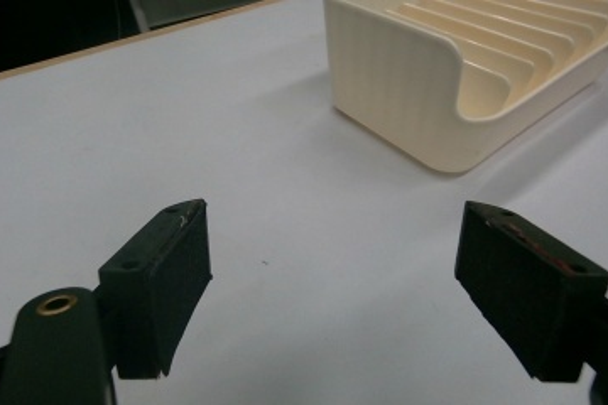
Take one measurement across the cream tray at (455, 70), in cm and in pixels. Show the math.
Physical size ≈ 20.6 cm
Opposite edges: (333, 86), (586, 86)
Size in pixels = 586 − 333 = 253 px
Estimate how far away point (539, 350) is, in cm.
7.4
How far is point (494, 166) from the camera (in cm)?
25.3
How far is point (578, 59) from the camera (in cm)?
24.6
